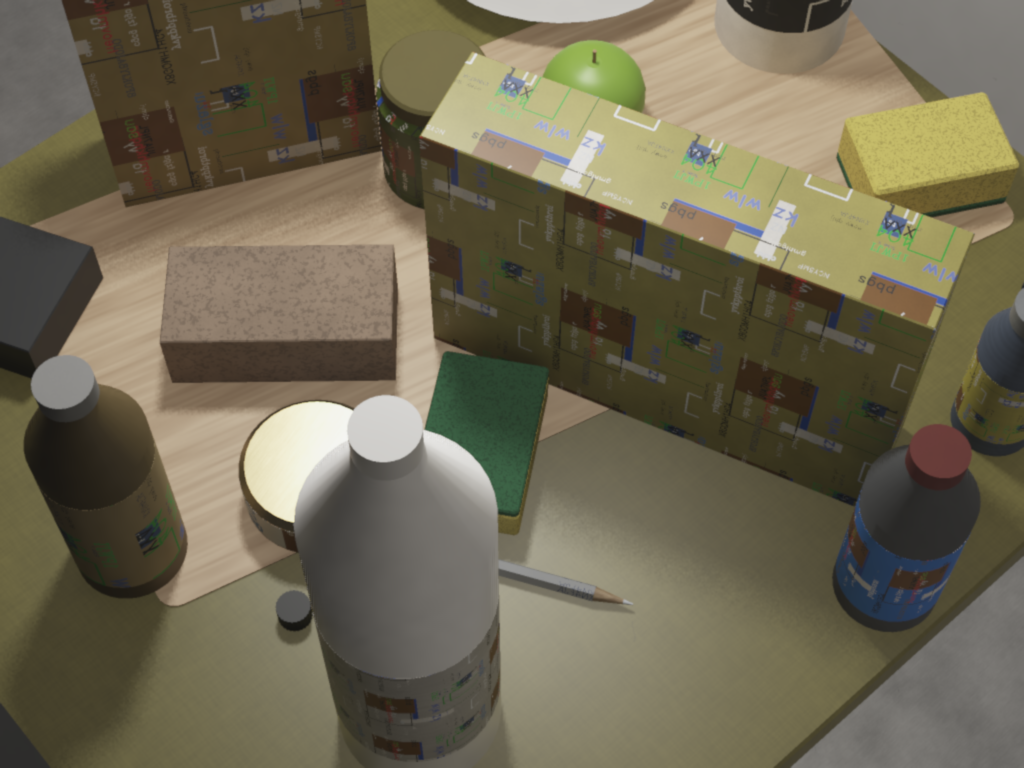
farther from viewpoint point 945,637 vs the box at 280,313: Point 945,637
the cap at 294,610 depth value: 1010 mm
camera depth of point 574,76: 1138 mm
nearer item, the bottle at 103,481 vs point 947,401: The bottle at 103,481
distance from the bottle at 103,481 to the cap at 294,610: 148 mm
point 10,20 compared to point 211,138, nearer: Point 211,138
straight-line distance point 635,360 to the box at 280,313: 208 mm
